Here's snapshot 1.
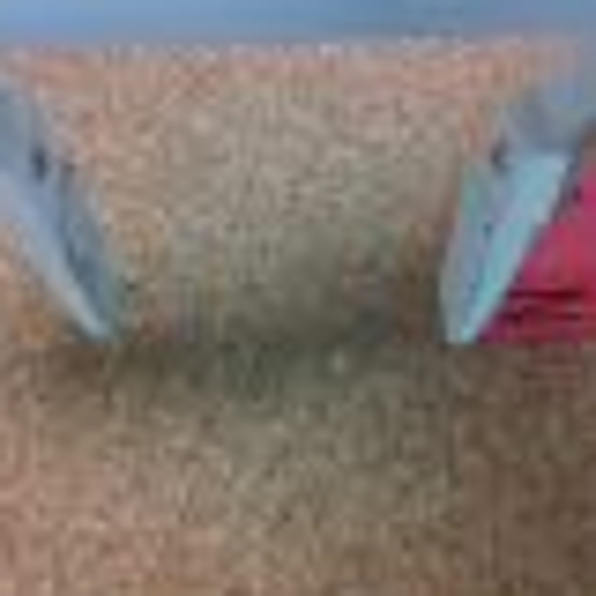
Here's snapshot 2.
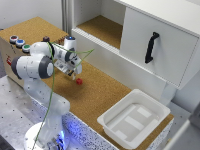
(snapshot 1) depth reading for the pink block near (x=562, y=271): 18.1 centimetres.
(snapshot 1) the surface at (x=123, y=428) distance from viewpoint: 20.1 centimetres.
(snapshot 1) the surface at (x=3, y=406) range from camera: 20.6 centimetres.
